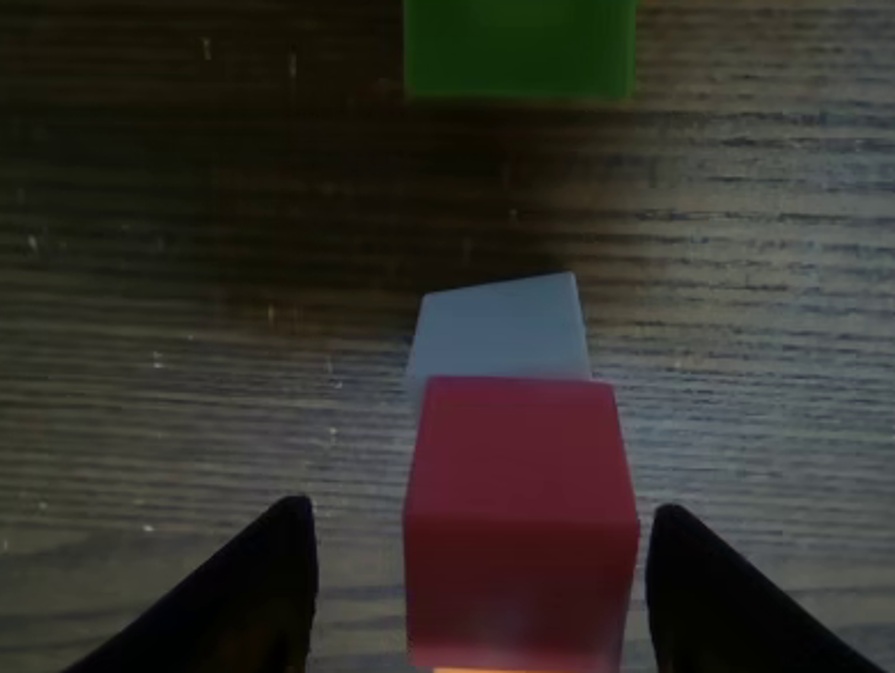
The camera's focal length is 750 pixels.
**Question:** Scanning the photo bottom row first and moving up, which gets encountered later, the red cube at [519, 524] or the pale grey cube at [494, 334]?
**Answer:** The pale grey cube

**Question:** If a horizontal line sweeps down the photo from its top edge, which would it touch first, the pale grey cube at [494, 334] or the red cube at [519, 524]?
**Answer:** The pale grey cube

